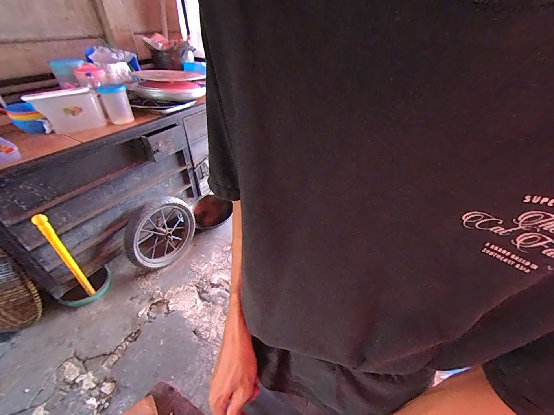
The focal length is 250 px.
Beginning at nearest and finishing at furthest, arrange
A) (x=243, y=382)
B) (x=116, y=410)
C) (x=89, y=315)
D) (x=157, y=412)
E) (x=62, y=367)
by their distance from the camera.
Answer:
(x=243, y=382), (x=157, y=412), (x=116, y=410), (x=62, y=367), (x=89, y=315)

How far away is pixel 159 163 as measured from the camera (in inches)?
55.61

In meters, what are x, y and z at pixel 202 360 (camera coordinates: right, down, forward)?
(-0.358, 0.739, 1.188)

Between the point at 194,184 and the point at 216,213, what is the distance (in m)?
0.42

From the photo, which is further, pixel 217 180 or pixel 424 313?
pixel 217 180

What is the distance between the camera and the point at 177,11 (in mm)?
2076

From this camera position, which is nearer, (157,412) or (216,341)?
(157,412)

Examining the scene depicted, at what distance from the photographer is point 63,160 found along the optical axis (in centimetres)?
103.0

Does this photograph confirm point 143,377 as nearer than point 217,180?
No

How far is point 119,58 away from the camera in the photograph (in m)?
1.55

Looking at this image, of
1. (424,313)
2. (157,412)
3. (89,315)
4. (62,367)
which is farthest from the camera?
(89,315)

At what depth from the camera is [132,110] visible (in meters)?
1.31

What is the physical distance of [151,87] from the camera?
1425 mm

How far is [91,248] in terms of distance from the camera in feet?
4.12

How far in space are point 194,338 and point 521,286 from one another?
137.8 centimetres

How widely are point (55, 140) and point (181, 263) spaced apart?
2.997 ft

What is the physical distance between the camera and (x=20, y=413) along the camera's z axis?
101.7cm

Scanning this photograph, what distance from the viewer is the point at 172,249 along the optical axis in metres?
1.60

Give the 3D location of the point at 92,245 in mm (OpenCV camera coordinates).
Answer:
(-943, 192, 1258)

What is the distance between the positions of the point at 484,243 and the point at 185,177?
1.64 metres

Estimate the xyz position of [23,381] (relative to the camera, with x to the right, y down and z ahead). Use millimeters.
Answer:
(-1126, 773, 1091)

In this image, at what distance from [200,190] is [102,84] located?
0.80 metres

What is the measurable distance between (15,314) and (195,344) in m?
0.79
